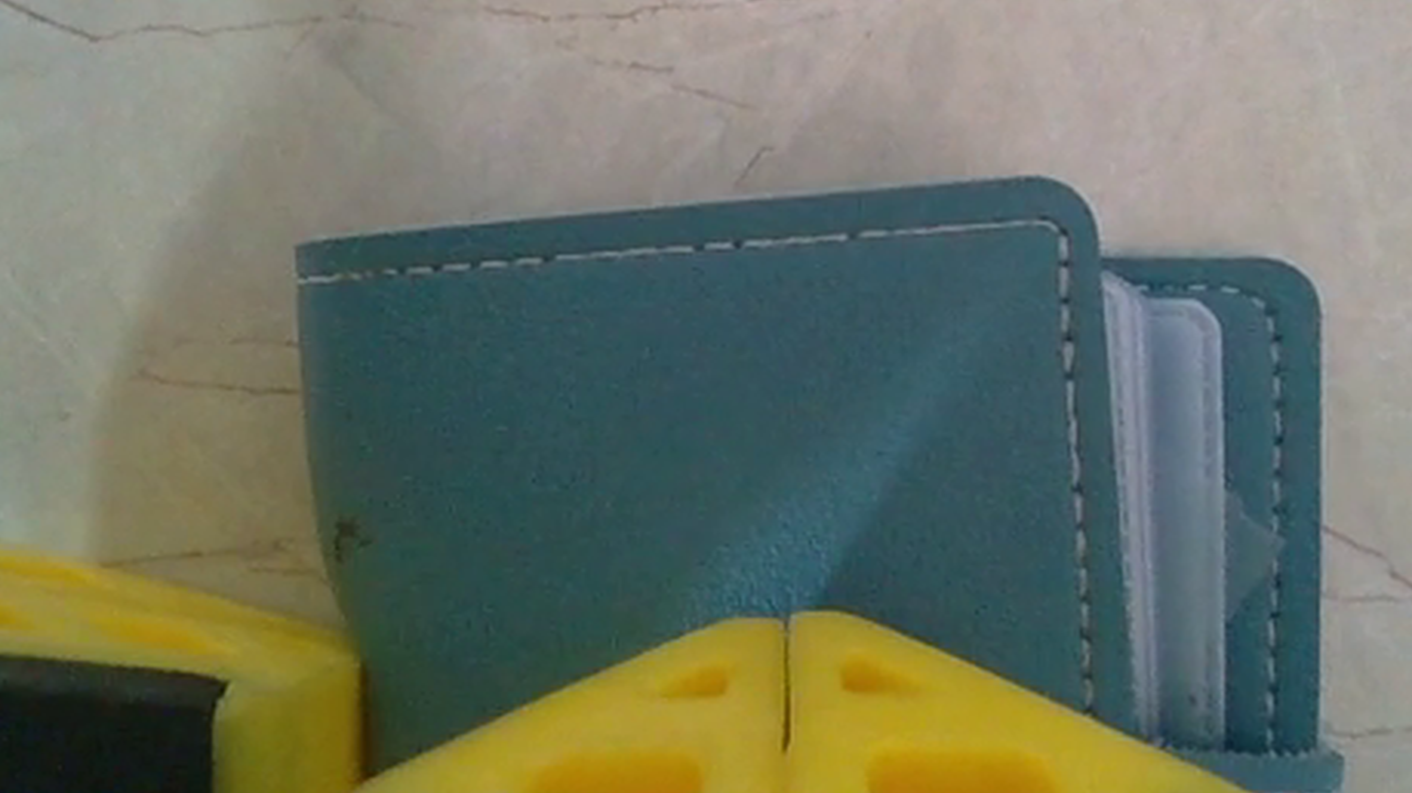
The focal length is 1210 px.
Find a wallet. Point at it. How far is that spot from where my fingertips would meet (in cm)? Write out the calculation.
Where the fingertips would meet: pixel (783, 684), depth ≈ 9.3 cm
Wallet: pixel (604, 437), depth ≈ 9.5 cm
Ahead = object depth - fingertip depth = 9.5 - 9.3 = 0.2 cm
Right of the fingertips ≈ -1.4 cm
Down from the fingertips ≈ -1.9 cm
Distance = √(ahead² + right² + down²) = √(0.2² + (-1.4)² + (-1.9)²) = 2.4 cm
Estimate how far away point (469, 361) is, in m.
0.096
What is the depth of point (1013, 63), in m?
0.109
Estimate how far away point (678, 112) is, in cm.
11.0
